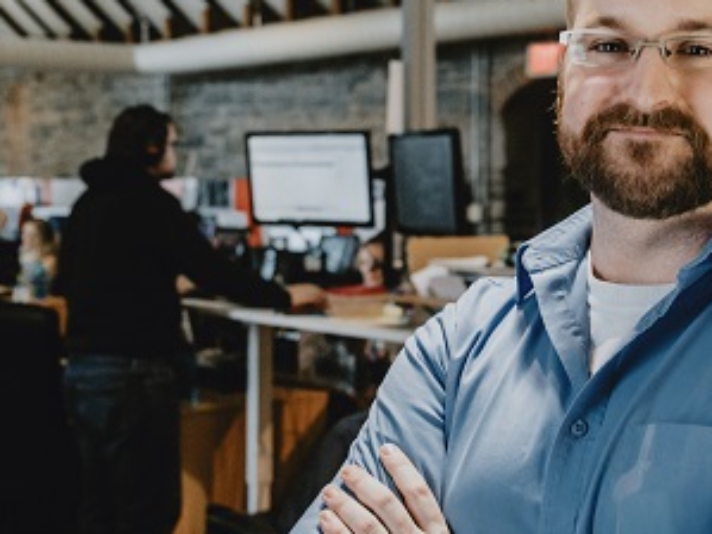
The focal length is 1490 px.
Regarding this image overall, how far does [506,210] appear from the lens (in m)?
11.2

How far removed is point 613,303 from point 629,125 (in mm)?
201

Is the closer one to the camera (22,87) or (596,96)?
(596,96)

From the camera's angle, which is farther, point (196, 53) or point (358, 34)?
point (196, 53)

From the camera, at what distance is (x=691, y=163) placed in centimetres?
134

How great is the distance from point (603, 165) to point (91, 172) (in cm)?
325

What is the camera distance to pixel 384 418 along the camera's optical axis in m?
1.67

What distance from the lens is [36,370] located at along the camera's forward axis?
4.68 meters

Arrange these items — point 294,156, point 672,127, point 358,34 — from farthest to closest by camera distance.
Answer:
1. point 358,34
2. point 294,156
3. point 672,127

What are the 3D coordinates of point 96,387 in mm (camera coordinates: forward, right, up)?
(4398, -760, -353)

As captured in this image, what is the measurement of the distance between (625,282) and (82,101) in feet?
52.7

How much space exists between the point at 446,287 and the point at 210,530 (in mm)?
1073

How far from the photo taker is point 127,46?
47.8ft

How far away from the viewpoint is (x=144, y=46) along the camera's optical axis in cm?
1447

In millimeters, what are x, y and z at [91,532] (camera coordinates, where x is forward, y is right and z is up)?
(4518, -796, -801)

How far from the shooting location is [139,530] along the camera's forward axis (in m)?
4.44

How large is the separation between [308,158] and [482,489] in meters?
3.73

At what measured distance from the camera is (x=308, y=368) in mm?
6441

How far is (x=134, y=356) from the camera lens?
14.4ft

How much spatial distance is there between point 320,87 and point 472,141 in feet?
7.56

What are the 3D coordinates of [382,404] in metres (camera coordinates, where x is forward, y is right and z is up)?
(1.69, 0.03, -0.16)

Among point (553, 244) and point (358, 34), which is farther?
point (358, 34)

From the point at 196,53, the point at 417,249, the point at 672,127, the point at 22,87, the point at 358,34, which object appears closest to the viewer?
the point at 672,127
